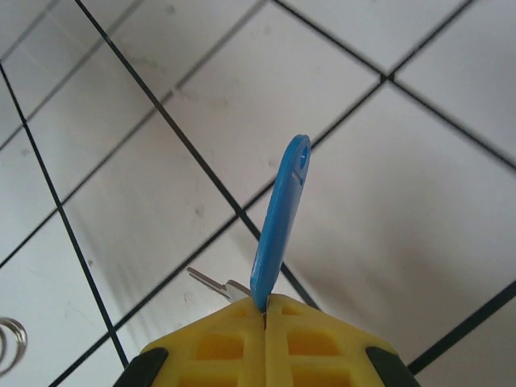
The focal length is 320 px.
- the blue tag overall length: 5cm
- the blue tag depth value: 8cm
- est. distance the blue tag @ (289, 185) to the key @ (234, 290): 9cm
